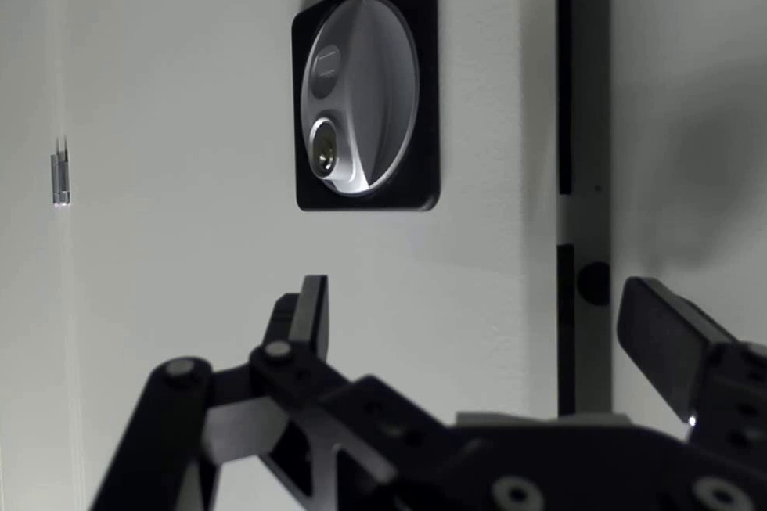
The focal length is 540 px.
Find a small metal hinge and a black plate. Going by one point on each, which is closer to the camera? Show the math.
Small metal hinge: at (59, 174), depth ≈ 65.7 cm
Black plate: at (426, 88), depth ≈ 19.1 cm
Comparison: 19.1 < 65.7
Closer to the camera: black plate
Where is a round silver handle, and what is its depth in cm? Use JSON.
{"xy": [382, 80], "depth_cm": 20.0}
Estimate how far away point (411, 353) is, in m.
0.217
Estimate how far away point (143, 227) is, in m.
0.459
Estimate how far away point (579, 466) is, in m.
0.079
